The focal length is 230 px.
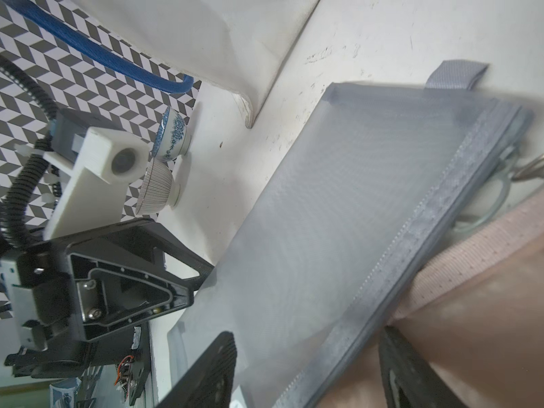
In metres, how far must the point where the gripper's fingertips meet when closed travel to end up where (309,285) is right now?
0.04

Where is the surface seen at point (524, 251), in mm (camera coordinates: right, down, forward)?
(82, 14, 66)

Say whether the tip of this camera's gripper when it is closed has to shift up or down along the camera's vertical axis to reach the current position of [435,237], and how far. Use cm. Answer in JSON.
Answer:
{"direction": "up", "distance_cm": 4.2}

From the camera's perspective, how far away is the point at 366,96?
5.63 inches

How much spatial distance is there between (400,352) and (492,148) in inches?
3.03

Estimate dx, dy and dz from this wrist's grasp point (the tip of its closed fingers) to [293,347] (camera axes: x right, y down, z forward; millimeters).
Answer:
(3, 24, 37)

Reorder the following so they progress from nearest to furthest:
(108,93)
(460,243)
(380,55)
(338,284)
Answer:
(460,243) < (338,284) < (380,55) < (108,93)

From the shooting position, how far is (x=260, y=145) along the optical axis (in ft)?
0.82

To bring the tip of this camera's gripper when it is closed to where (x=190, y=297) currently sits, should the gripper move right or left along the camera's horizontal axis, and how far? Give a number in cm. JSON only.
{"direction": "left", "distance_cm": 6.9}

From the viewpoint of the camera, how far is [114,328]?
17.9 centimetres

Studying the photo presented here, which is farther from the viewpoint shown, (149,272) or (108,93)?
(108,93)

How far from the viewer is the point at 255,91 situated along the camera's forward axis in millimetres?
258

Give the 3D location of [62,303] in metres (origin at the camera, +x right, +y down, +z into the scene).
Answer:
(-0.148, 0.066, 0.174)

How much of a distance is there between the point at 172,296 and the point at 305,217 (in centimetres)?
11.2

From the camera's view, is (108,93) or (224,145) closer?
(224,145)

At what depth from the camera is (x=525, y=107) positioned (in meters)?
0.08

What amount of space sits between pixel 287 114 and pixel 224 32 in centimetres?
9.3

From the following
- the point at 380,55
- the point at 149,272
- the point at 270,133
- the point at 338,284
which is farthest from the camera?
the point at 270,133

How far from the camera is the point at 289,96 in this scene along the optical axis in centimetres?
23.1

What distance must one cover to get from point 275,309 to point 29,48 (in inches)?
26.94

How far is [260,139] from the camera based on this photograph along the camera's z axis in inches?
10.03

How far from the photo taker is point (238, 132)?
0.31 m

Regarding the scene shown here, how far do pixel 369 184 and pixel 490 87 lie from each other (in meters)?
0.06

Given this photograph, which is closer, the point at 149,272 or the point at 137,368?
the point at 149,272

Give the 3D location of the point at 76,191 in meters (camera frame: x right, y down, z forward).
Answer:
(-0.135, -0.007, 0.174)

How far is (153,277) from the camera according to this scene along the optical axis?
6.73 inches

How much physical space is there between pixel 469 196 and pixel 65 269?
0.783 feet
